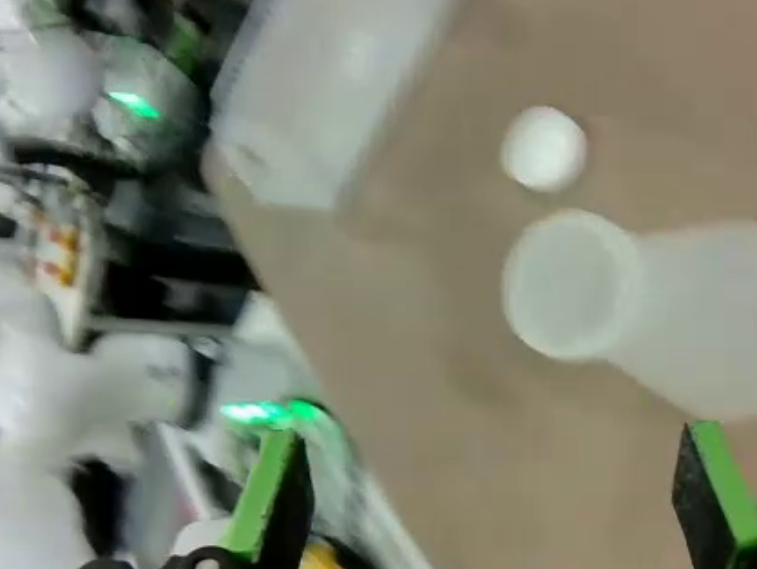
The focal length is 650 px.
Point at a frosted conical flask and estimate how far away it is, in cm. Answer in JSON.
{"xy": [670, 308], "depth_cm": 20.5}
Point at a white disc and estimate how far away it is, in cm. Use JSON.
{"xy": [544, 147], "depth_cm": 42.9}
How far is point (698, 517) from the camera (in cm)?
11.5
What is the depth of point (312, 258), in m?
0.62
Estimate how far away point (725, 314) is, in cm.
23.1
